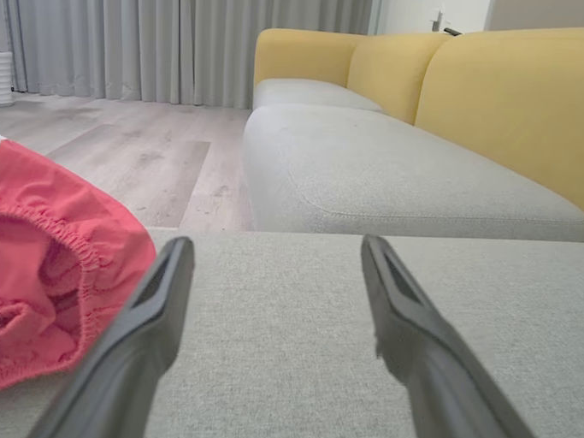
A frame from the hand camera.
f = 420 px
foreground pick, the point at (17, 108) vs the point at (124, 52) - The point at (17, 108)
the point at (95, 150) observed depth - 2.0 metres
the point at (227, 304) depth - 0.3 metres
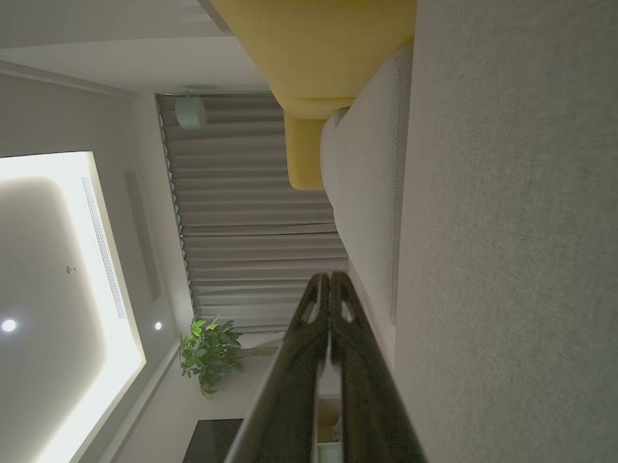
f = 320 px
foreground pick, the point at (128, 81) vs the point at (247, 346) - The point at (128, 81)
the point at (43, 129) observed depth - 2.4 metres
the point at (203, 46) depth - 1.8 metres
